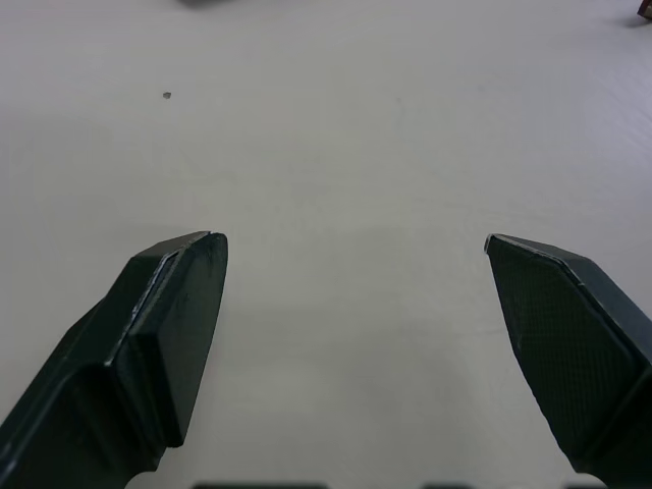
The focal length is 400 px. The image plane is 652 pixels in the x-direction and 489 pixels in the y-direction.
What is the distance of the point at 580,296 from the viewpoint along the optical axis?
0.065 metres

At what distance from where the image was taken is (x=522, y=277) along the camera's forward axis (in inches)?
3.25

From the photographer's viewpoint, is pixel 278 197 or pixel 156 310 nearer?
pixel 156 310

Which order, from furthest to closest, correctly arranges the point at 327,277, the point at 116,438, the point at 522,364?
the point at 327,277, the point at 522,364, the point at 116,438

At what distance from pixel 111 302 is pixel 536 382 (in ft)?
0.258

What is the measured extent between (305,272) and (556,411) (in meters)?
0.081

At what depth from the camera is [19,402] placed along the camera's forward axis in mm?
52

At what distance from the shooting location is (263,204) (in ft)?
0.484

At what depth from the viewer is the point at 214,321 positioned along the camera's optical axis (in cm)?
9.1

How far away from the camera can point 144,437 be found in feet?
0.203

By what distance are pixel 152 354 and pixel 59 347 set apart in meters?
0.013

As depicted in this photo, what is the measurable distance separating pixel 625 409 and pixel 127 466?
76mm

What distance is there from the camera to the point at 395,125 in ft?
0.580

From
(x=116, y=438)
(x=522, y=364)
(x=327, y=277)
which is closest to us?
(x=116, y=438)

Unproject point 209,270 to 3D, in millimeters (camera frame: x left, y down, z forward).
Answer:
(25, 6, 87)

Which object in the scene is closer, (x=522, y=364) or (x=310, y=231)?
(x=522, y=364)

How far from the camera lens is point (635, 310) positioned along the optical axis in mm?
63

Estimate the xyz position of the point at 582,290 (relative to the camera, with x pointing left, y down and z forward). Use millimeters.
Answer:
(-43, 8, 66)

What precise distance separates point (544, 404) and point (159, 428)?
0.229 ft

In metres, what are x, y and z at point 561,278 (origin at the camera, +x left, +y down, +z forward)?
(-0.041, 0.006, 0.070)

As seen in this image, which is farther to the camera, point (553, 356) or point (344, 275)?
point (344, 275)

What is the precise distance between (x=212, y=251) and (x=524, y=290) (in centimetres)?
6.6

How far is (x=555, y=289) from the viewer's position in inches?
2.80
